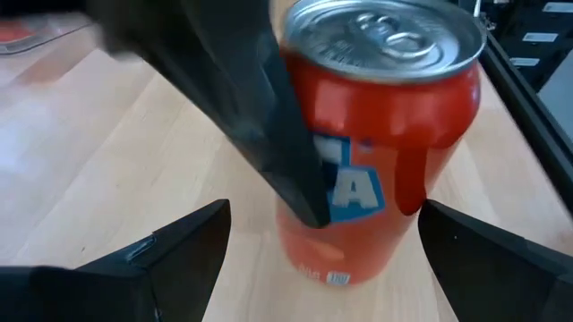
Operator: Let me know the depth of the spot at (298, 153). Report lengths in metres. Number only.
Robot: 0.077
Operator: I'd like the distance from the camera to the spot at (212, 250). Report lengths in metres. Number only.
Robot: 0.090
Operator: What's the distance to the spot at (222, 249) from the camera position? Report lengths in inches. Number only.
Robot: 3.8
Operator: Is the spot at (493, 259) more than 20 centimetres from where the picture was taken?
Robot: No
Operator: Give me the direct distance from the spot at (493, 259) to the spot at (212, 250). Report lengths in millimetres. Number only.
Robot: 76
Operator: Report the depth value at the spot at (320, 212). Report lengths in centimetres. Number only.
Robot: 8.9
